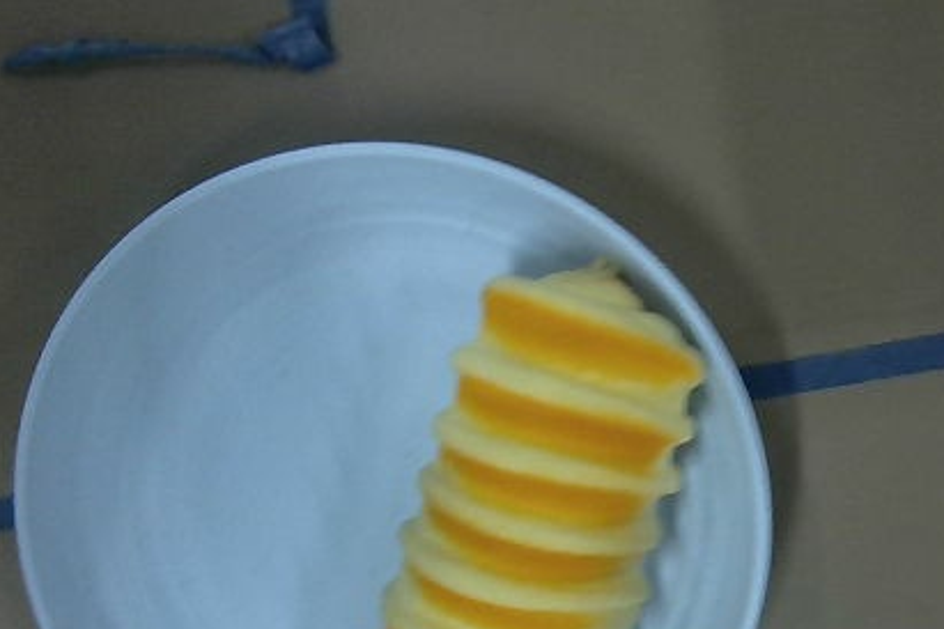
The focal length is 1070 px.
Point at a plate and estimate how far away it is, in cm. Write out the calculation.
Pixel: (242, 386)
Endpoints: (22, 428), (763, 585)
Span in the image = √((763 - 22)² + (585 - 428)²) = 757 px
True span ≈ 19.9 cm
Depth = focal length × true span / span in the image = 1070 × 19.9 / 757 = 28.1 cm
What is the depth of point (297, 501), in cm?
30.6
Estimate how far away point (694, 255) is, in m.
0.286
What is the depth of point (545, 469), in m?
0.253
